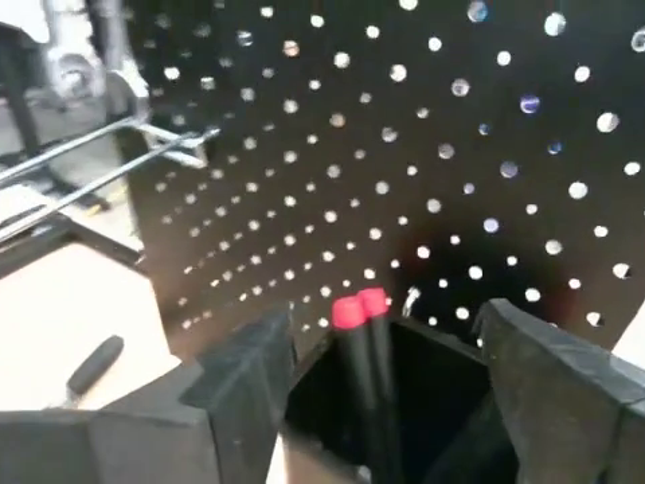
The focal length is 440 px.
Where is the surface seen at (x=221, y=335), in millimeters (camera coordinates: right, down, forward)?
(-80, 74, 350)

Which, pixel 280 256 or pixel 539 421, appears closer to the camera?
pixel 539 421

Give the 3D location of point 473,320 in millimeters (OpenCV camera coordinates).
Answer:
(73, 38, 204)

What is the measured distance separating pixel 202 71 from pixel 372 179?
0.10m

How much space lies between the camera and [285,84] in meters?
0.20

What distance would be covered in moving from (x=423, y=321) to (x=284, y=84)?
0.14 metres

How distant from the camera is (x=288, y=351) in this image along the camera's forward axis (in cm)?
9.6

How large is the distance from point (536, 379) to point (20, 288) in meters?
0.58

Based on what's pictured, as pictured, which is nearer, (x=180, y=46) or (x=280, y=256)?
(x=180, y=46)

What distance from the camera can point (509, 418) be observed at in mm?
86

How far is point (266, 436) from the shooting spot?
0.08 m

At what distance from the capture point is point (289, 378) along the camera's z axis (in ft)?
0.33

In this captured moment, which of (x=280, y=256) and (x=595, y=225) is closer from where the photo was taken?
(x=595, y=225)

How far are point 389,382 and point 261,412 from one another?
13.0 cm

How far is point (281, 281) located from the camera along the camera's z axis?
0.897 feet

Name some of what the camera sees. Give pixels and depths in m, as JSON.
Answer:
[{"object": "small black bin", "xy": [450, 370], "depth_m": 0.208}]

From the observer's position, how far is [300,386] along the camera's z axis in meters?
0.18

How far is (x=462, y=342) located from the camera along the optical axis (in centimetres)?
21.3
